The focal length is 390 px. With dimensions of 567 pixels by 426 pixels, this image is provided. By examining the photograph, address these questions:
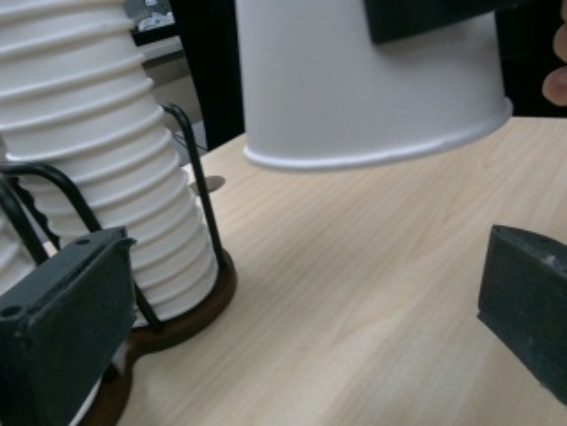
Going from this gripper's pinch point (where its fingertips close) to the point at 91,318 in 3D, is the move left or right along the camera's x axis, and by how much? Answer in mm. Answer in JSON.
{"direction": "left", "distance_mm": 44}

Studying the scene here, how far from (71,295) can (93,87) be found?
0.475 feet

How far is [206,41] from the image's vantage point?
1.37 meters

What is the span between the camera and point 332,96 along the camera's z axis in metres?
0.11

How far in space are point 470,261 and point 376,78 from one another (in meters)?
0.18

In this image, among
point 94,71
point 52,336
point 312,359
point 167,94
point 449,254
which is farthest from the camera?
point 167,94

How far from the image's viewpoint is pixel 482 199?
1.016ft

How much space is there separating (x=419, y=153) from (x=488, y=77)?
3.2 centimetres

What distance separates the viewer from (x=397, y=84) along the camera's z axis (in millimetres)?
108

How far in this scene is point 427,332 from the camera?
0.693 ft

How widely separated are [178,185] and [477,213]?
22.1 cm

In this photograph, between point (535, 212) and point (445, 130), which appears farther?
point (535, 212)

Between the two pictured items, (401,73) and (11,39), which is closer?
(401,73)

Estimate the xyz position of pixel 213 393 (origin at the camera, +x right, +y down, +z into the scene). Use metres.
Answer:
(-0.037, 0.096, 0.204)

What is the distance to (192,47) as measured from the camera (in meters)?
1.34

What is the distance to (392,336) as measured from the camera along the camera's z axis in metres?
0.21

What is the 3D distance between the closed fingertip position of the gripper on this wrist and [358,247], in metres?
0.18

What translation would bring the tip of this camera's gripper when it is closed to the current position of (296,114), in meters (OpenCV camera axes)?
(-0.003, -0.038, 0.006)

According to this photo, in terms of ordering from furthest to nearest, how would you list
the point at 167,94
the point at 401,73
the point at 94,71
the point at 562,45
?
the point at 167,94 > the point at 94,71 > the point at 562,45 > the point at 401,73

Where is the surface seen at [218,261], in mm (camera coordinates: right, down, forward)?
(-46, 35, 275)

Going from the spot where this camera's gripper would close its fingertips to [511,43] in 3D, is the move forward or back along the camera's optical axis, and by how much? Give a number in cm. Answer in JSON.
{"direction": "forward", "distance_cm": 4.5}

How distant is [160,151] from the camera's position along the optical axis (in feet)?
0.70

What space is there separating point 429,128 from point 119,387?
203mm

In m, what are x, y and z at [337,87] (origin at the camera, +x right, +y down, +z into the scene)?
(0.016, -0.036, 0.111)

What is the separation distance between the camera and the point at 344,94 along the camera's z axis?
11.1 centimetres

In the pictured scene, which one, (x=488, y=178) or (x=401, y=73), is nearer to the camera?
(x=401, y=73)

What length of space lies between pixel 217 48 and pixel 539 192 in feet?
4.34
